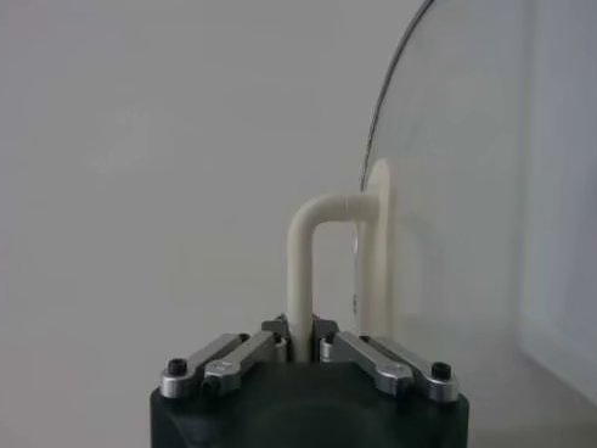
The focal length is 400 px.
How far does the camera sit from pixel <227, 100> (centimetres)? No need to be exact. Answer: From where the picture was taken, pixel <227, 100> is about 53 cm away.
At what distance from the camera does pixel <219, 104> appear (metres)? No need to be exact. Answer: Relative to the camera, pixel <219, 104> sits at a depth of 0.54 m.
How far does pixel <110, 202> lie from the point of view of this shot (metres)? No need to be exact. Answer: Pixel <110, 202> is at a depth of 0.55 m.
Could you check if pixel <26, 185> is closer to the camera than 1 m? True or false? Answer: True.
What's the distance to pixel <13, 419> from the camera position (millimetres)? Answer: Pixel <13, 419> is at a depth of 577 mm.
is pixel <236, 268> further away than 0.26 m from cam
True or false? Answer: True.
